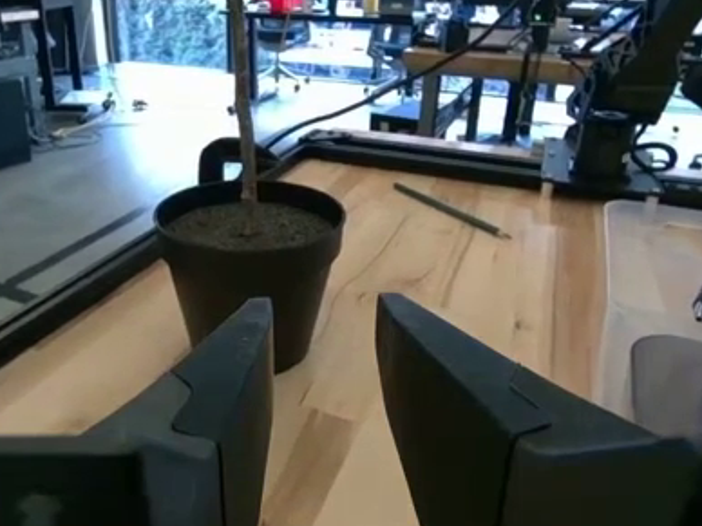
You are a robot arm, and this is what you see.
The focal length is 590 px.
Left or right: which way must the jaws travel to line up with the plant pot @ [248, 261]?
Left

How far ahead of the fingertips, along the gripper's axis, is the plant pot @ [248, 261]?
7.8 in

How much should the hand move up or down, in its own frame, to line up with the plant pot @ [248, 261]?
Down by 3.0 in

